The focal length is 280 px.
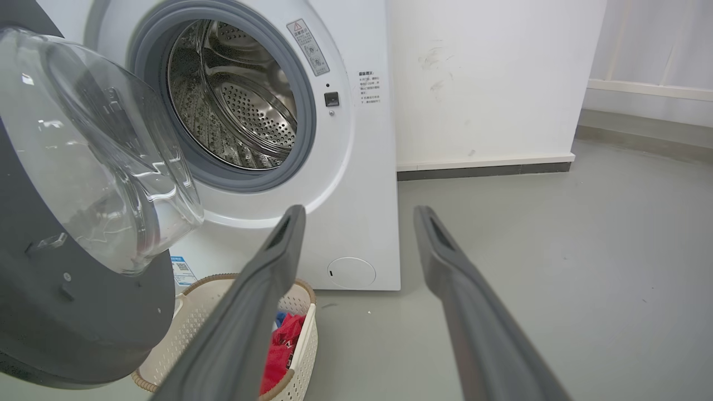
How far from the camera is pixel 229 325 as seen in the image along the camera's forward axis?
6.6 centimetres

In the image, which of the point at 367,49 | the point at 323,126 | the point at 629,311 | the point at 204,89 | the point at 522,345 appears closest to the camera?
the point at 522,345

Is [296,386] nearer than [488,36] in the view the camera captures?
Yes

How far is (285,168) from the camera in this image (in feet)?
1.725

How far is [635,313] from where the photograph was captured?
0.559 metres

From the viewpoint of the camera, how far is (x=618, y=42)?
1092mm

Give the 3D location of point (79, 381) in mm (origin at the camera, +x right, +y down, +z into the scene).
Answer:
(-208, 140, 194)

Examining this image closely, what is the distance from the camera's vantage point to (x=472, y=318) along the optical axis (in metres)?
0.070

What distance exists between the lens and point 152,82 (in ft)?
1.619

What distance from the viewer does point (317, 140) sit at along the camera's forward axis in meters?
0.492

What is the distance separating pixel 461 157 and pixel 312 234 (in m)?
0.749

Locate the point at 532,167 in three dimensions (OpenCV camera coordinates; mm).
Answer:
(699, -117, 1065)

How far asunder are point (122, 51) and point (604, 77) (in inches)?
66.71

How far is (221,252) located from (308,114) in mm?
407

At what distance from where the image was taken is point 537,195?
3.143 feet

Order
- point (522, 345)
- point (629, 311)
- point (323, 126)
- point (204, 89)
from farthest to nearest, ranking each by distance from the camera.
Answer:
1. point (204, 89)
2. point (629, 311)
3. point (323, 126)
4. point (522, 345)

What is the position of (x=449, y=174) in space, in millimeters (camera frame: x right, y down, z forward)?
(389, -93, 1122)

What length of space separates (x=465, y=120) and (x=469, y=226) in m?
0.400

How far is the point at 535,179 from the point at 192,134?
3.757ft

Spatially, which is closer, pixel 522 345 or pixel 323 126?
pixel 522 345

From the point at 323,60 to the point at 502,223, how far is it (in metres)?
0.740

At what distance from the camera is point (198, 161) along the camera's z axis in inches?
22.69

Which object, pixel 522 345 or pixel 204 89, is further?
pixel 204 89
